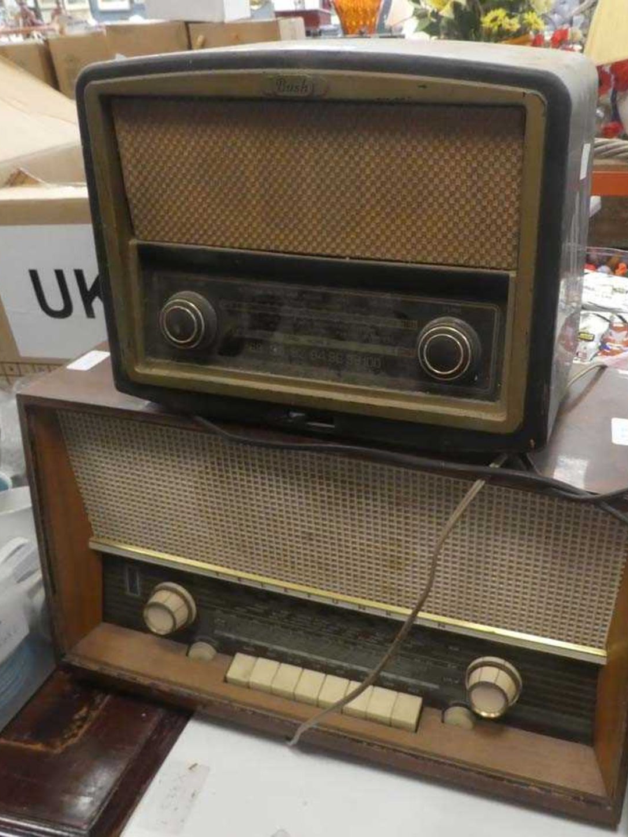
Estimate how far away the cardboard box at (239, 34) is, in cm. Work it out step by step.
Edge pixels: (188, 37), (305, 29)
True span ≈ 25.3 cm
Apparent span = √((305 - 188)² + (37 - 29)²) = 117 px
Focal length ≈ 740 px
Depth = focal length × true span / apparent span = 740 × 25.3 / 117 = 160.0 cm
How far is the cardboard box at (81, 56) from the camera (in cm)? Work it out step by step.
Edge pixels: (53, 69), (115, 54)
True span ≈ 14.0 cm
Apparent span = √((115 - 53)² + (69 - 54)²) = 64 px
Depth = focal length × true span / apparent span = 740 × 14.0 / 64 = 161.9 cm
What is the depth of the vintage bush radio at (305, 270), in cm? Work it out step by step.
Edge pixels: (92, 225), (589, 225)
True span ≈ 33.1 cm
Apparent span = 589 - 92 = 497 px
Depth = focal length × true span / apparent span = 740 × 33.1 / 497 = 49.3 cm
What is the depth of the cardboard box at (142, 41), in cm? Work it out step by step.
Edge pixels: (108, 42), (188, 33)
True span ≈ 17.6 cm
Apparent span = √((188 - 108)² + (42 - 33)²) = 81 px
Depth = focal length × true span / apparent span = 740 × 17.6 / 81 = 160.8 cm
